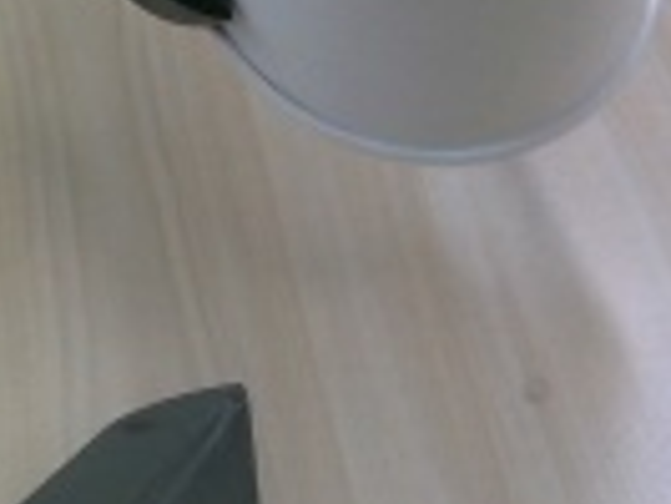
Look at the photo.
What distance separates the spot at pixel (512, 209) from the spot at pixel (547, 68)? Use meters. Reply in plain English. My estimate is 0.09 m.
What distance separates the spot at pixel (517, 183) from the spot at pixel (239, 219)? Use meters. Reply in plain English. My estimate is 0.07 m.
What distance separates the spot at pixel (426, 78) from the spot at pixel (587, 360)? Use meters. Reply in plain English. My estimate is 0.09 m.
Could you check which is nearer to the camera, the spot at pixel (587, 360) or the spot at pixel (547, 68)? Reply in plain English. The spot at pixel (547, 68), by the look of it.
